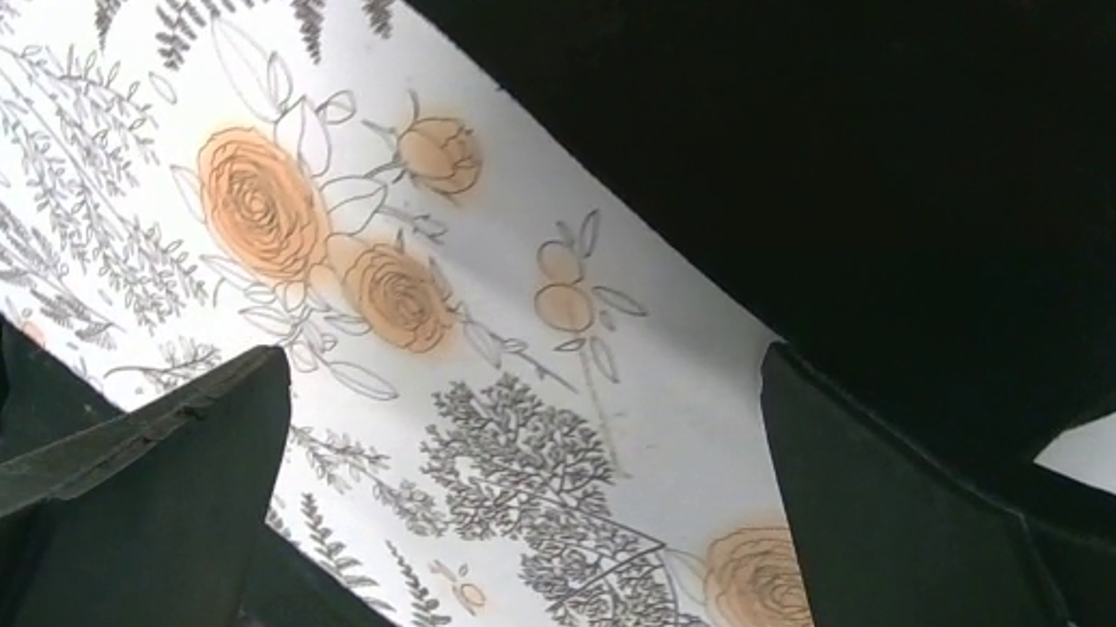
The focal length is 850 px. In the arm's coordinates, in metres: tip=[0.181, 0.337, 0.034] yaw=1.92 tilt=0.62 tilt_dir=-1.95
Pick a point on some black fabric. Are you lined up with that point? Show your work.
Black fabric: pixel (862, 1)
Where the gripper would land if lowered vertically: (583, 307)
Offset right in the picture ≈ 0.044 m
Offset up in the picture ≈ 0.064 m
Picture right, in the arm's axes = (cos(yaw), sin(yaw)) = (cos(1.92), sin(1.92)) = (-0.342, 0.940)
Picture up, in the arm's axes = (-sin(yaw), cos(yaw)) = (-0.940, -0.342)
Move = offset right × picture right + offset up × picture up = 0.044 × (-0.342, 0.940) + 0.064 × (-0.940, -0.342) = (-0.075, 0.019) m
Target = tip + move = (0.181, 0.337) + (-0.075, 0.019) = (0.106, 0.356) m
Length of the move = √((-0.075)² + 0.019²) = 0.077 m
Lined up (within 0.02 m)? 0.077 ≥ 0.02, so no
